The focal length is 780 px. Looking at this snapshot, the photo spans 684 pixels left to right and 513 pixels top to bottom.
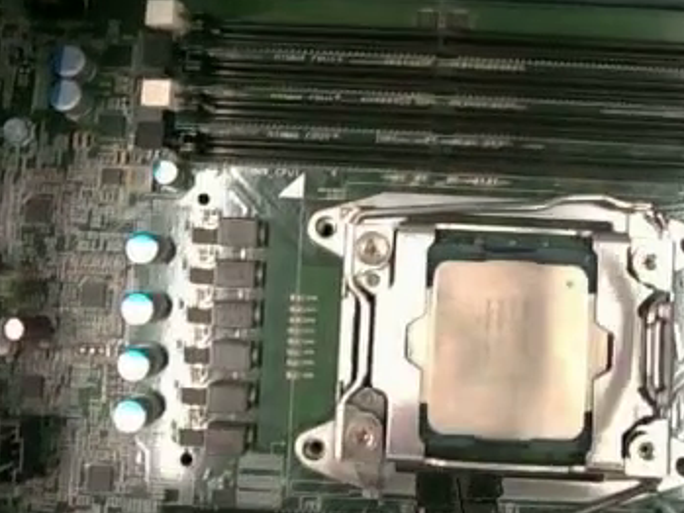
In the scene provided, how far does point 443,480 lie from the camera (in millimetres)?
156

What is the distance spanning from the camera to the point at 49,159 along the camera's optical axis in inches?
8.15

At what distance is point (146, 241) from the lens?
0.195 meters

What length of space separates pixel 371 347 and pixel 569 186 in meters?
0.065

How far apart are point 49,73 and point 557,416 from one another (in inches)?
6.17

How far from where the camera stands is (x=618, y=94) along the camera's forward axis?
194 mm

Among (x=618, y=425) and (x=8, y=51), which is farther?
(x=8, y=51)

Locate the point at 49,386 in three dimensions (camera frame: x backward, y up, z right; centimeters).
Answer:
(-20.5, -3.3, -7.4)

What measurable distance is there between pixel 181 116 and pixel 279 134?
2.5 centimetres

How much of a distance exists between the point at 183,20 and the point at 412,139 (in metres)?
0.064

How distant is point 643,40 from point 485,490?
12.2cm

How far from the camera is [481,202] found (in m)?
0.197

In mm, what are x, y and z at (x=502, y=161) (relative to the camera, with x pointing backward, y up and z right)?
(-197, 24, 41)

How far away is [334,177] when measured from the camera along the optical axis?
201 mm

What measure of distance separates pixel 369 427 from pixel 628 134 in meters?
0.099

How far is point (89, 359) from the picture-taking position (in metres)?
0.205

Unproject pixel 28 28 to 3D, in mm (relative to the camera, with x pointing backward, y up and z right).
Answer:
(-209, 61, -83)

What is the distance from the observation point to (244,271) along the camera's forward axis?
198 mm

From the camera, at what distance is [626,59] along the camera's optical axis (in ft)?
0.637
